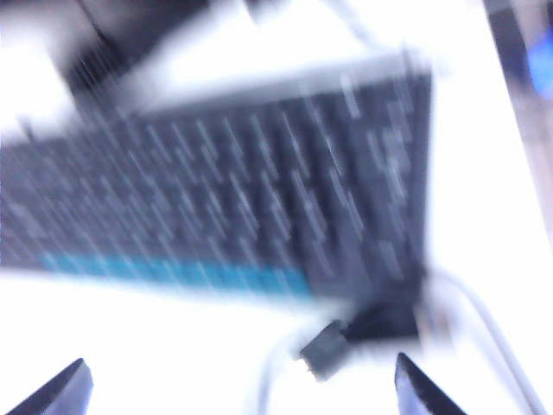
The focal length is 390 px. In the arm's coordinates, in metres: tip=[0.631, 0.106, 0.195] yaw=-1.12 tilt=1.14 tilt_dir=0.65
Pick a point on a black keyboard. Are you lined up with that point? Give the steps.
Black keyboard: pixel (292, 196)
Where the gripper would land if lowered straight down: (348, 401)
Gap right in the image ≈ -0.016 m
Gap up in the image ≈ 0.093 m
Image right, in the arm's axes = (cos(yaw), sin(yaw)) = (cos(-1.12), sin(-1.12)) = (0.436, -0.900)
Image up, in the arm's axes = (-sin(yaw), cos(yaw)) = (0.900, 0.436)
Move = gap right × image right + gap up × image up = -0.016 × (0.436, -0.900) + 0.093 × (0.900, 0.436) = (0.077, 0.055) m
Target = tip + move = (0.631, 0.106) + (0.077, 0.055) = (0.708, 0.161) m
Length of the move = √(0.077² + 0.055²) = 0.095 m
Lined up (within 0.02 m)? 0.095 ≥ 0.02, so no
